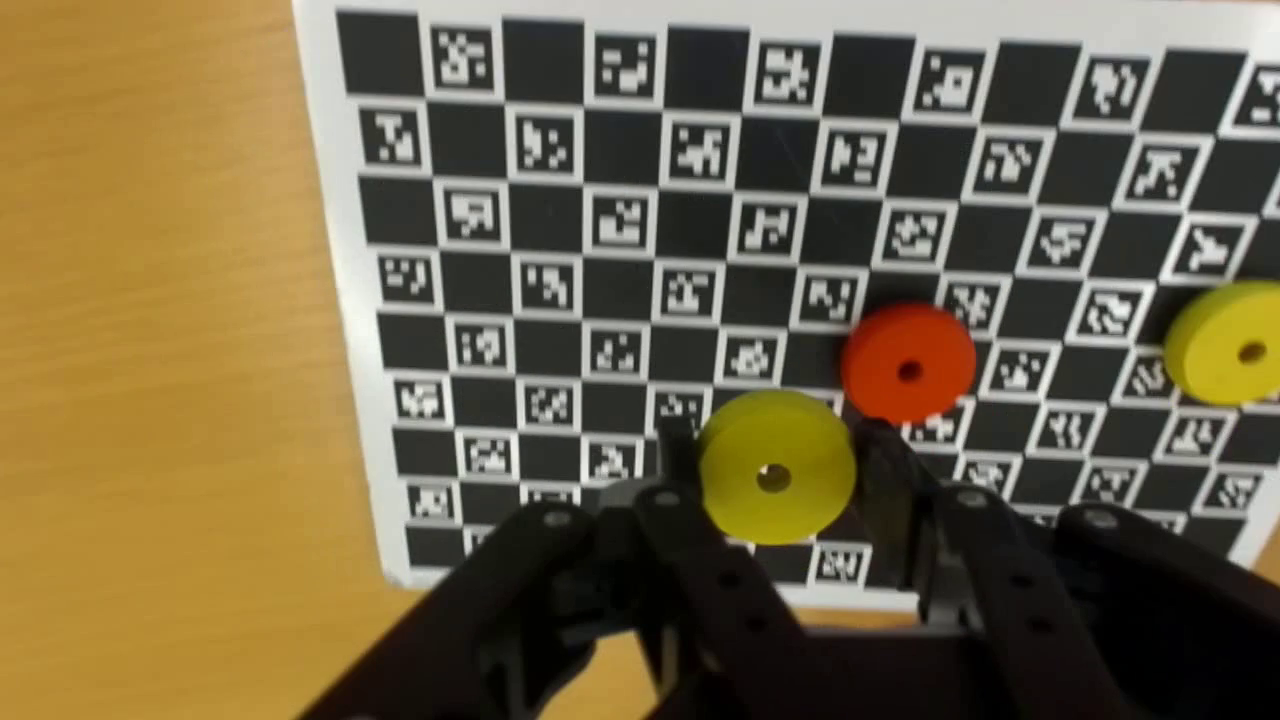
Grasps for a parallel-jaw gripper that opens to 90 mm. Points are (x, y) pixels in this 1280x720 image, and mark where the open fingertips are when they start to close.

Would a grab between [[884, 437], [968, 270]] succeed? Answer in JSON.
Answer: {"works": true}

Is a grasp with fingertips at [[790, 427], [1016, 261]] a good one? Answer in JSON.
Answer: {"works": true}

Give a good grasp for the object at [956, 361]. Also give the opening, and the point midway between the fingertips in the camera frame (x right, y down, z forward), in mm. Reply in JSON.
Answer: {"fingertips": [[812, 406], [998, 300]], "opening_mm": 59, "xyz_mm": [75, -3, 213]}

